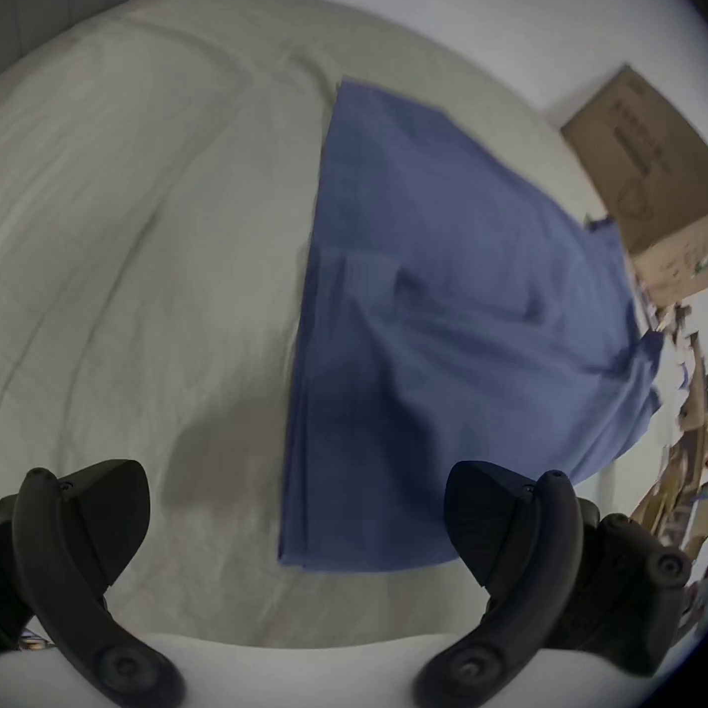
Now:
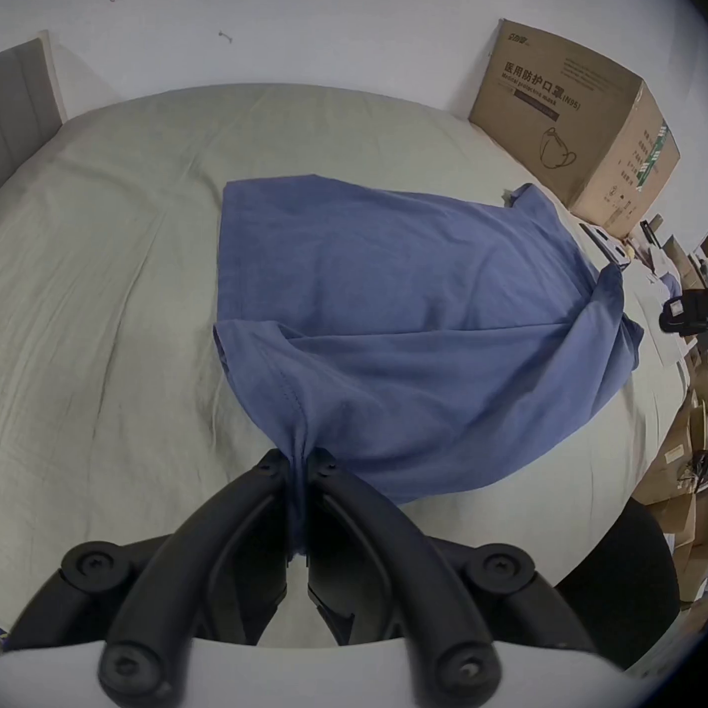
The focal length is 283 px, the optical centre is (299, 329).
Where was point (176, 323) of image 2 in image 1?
[254, 207]
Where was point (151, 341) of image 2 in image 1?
[212, 220]
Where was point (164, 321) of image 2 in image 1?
[237, 200]
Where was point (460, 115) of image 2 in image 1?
[554, 123]
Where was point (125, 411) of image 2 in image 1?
[149, 311]
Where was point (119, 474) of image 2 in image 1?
[119, 406]
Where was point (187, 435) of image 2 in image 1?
[242, 370]
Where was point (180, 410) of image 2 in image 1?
[238, 329]
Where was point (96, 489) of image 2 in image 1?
[80, 420]
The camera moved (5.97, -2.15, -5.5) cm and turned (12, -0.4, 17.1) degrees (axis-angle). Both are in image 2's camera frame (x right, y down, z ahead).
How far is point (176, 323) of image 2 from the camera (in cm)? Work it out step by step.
In image 1: (254, 207)
Lens distortion: too large to triangulate
Depth ~ 21.1 cm
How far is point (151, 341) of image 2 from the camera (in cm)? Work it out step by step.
In image 1: (212, 220)
Lens distortion: too large to triangulate
Depth ~ 20.2 cm
